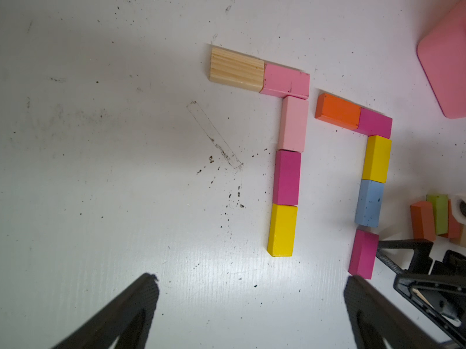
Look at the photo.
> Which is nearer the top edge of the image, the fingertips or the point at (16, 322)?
the fingertips
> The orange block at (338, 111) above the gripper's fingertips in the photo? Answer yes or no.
yes
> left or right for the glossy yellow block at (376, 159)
right
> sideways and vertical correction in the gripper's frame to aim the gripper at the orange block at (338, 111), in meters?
0.113 m to the right and 0.042 m up
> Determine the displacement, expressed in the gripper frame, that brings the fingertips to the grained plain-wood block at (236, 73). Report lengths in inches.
0.7 in to the left, 3.3 in up and 6.9 in forward
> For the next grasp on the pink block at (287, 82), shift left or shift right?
right
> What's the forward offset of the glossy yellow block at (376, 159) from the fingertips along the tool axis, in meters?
roughly 0.192 m
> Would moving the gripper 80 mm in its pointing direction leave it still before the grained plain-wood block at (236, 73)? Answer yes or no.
yes
